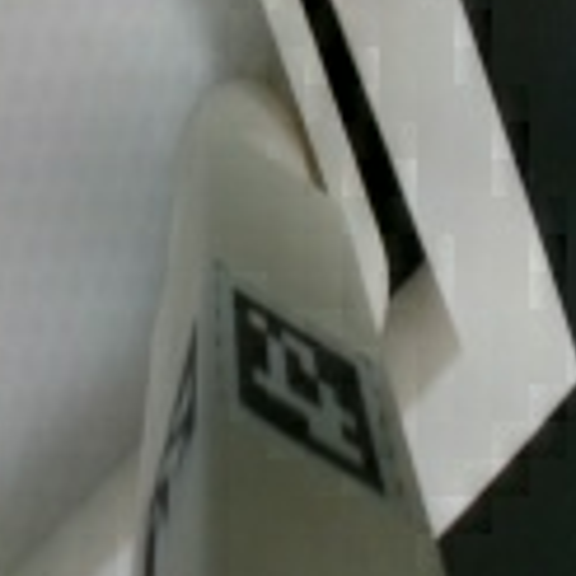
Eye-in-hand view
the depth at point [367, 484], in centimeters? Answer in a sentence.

Point [367, 484] has a depth from the camera of 9.1 centimetres.

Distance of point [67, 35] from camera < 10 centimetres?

No.

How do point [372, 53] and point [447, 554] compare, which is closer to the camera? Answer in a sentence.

Of point [372, 53] and point [447, 554], the shallower in depth is point [372, 53].

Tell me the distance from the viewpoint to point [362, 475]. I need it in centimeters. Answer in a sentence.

From the lens, point [362, 475] is about 9.2 centimetres away.

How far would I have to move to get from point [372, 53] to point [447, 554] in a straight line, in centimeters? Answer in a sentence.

The distance of point [372, 53] from point [447, 554] is about 9.6 centimetres.

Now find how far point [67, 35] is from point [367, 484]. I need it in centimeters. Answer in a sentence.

Measured point to point, point [367, 484] and point [67, 35] are 10.8 centimetres apart.

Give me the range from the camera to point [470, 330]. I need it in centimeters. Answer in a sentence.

From the viewpoint of this photo, point [470, 330] is 16.3 centimetres away.

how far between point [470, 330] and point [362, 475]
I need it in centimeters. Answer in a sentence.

As the crow flies, point [470, 330] to point [362, 475] is 7.8 centimetres.

